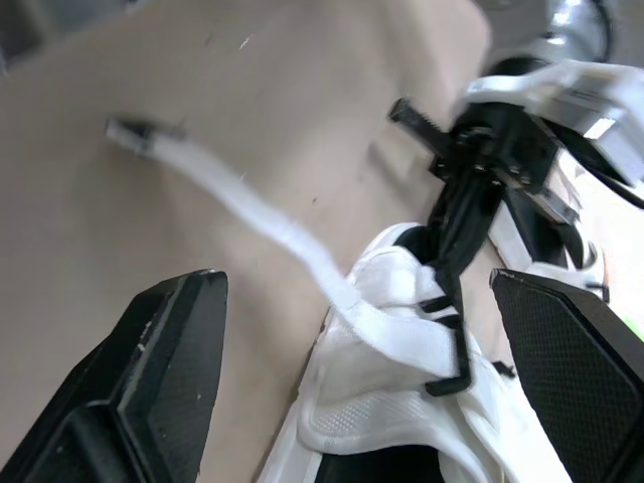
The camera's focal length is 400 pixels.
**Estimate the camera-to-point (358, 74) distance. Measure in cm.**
Maybe 26.0 cm.

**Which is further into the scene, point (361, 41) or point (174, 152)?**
That would be point (361, 41).

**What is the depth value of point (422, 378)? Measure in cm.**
Estimated at 13.5 cm.

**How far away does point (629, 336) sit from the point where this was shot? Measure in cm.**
Around 6.7 cm.

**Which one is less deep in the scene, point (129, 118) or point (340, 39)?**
That's point (129, 118).

